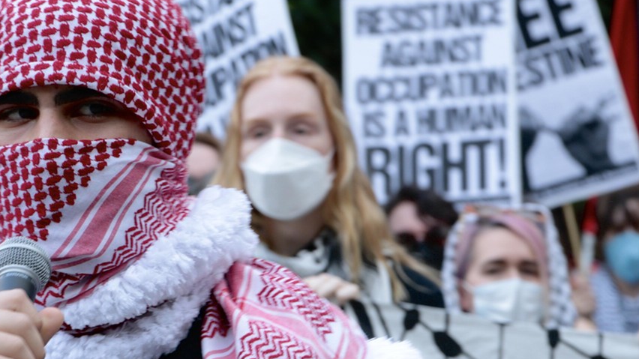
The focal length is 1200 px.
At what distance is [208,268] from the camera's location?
1.79m

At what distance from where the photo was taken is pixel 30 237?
172cm

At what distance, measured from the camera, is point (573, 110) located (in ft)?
20.4

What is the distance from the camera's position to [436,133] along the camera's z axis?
547 centimetres

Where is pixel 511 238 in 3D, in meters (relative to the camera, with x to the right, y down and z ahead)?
(0.68, 0.21, 4.24)

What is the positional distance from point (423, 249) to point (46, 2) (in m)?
3.07

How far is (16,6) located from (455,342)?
73.3 inches

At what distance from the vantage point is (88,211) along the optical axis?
5.73ft

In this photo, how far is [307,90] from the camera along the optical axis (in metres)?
3.74

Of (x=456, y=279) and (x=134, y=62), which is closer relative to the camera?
(x=134, y=62)

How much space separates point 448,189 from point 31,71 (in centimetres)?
381

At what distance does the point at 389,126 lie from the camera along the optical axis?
5482 millimetres

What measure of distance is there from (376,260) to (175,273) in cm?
185

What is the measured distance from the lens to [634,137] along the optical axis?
19.4 ft

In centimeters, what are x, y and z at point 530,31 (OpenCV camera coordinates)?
(114, -80, 647)

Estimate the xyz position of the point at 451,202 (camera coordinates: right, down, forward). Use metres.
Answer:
(0.56, 0.10, 5.07)

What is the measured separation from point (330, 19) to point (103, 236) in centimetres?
498

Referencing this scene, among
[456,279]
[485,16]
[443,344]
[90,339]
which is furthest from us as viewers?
[485,16]

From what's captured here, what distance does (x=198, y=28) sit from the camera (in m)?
5.22

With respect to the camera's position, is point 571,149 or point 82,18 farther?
point 571,149

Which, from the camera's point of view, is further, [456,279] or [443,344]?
[456,279]

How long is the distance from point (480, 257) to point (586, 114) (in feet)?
7.13

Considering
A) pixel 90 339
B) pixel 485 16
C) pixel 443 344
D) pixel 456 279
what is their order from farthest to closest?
1. pixel 485 16
2. pixel 456 279
3. pixel 443 344
4. pixel 90 339
